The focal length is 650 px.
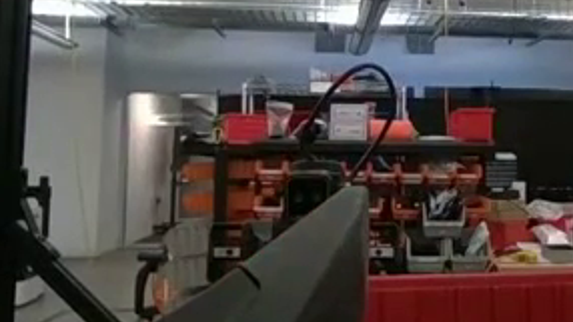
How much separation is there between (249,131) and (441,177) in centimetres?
84.2

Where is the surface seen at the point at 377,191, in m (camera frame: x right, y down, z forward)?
(0.342, 0.110, 2.388)

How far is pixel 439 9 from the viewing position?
16.940ft

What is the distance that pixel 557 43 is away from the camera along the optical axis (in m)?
5.223

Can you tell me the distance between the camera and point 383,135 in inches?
91.82

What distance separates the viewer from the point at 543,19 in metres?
4.995

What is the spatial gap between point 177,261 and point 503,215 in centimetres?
140.2

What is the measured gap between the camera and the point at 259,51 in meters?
5.911

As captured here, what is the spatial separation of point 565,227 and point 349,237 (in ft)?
9.090

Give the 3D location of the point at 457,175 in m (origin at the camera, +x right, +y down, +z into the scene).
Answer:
(0.627, 0.053, 2.311)

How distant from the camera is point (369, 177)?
237.3cm

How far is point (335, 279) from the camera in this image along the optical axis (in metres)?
0.080

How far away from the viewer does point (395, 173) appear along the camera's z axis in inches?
92.83

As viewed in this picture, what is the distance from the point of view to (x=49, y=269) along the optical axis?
806 mm

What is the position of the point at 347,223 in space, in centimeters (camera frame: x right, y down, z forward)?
(0.9, 0.8, 9.0)

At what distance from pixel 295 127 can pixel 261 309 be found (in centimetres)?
248.1
